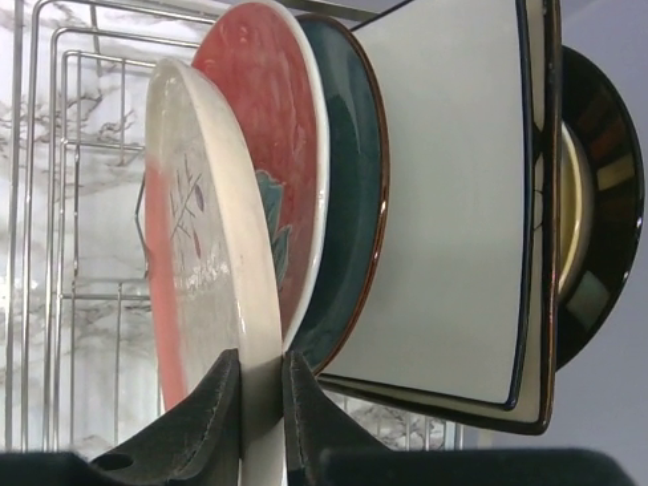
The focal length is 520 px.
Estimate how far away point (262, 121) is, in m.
0.26
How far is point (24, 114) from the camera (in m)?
0.38
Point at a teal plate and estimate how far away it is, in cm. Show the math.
Position in the image: (359, 162)
Edges: (338, 351), (344, 27)
Size in pixels = √((344 - 338)² + (351 - 27)²) = 324 px
Physical size ≈ 15.3 cm
Distance from the camera = focal length · physical size / size in pixels = 520 · 15.3 / 324 = 24.6 cm
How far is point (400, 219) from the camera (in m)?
0.29
